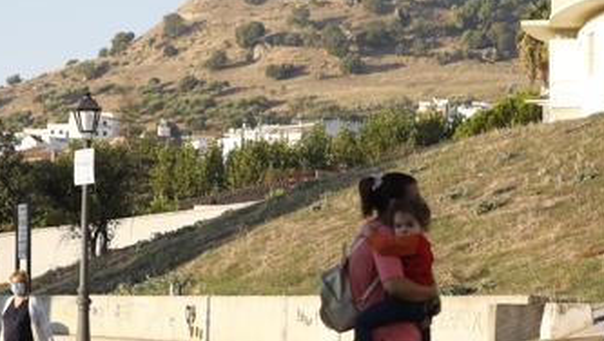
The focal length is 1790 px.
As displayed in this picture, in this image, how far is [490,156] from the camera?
47.1m

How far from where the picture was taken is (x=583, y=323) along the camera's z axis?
72.8 feet

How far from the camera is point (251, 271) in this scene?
39971 mm

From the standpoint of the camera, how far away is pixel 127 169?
2613 inches

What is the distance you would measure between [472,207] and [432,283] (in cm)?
2963

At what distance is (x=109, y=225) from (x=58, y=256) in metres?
3.49

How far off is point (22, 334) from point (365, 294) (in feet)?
39.6

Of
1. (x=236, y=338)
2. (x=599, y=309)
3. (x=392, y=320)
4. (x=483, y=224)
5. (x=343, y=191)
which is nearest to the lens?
(x=392, y=320)

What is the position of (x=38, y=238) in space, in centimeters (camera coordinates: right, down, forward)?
(-1029, 266, 6999)

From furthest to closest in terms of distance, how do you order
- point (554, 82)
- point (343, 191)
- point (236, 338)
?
point (554, 82) → point (343, 191) → point (236, 338)

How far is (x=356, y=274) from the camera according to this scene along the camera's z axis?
9447 mm

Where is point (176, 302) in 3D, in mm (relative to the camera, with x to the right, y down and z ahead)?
(-2154, 2263, 30793)

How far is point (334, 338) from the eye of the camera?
83.7ft

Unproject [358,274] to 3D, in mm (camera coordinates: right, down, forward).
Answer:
(296, 549, 9439)

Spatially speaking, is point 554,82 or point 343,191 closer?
point 343,191

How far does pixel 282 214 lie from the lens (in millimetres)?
47421

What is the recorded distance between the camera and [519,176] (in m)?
42.2

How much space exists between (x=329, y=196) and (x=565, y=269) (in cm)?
1905

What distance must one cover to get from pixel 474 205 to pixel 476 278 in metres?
8.20

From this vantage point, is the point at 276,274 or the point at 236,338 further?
the point at 276,274

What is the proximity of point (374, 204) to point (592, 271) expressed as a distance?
1956 cm

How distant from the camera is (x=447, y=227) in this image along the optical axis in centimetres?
3712
